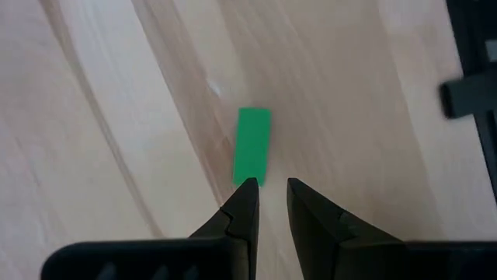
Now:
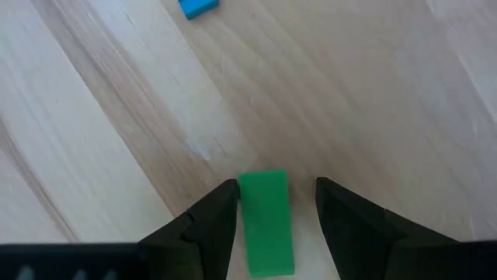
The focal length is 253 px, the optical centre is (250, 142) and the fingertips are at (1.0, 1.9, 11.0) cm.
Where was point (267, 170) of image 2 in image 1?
[257, 108]
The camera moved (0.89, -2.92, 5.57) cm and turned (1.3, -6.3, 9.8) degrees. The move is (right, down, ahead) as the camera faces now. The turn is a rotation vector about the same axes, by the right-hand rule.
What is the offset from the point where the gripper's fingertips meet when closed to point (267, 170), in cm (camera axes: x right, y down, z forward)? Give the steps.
In image 1: (257, 108)
Lens distortion: small
Without the rotation = (257, 108) rotated by (-1.3, 6.3, -9.8) degrees = (279, 110)
Shift in y = 110 - 170 = -60 px
Pixels from centre = 110 - 142 = -32 px
Depth = (focal length × move down - pixels from centre × move ahead) / shift = (253 × (-2.92) - (-32) × 5.57) / (-60) = (-738.76 - (-178.24)) / (-60) = -560.52 / (-60) = 9.3 cm
Right of the camera = (x - centre x) × depth / focal length = (267 - 250) × 9.3 / 253 = 0.6 cm
Down from the camera = (y - centre y) × depth / focal length = (170 - 142) × 9.3 / 253 = 1.0 cm
From the fingertips = (right, down, depth) - fingertips = (0.6, 1.0, 9.3) - (1.0, 1.9, 11.0) = (-0.4, -0.9, -1.7) cm
Is that point where the fingertips would close? maybe
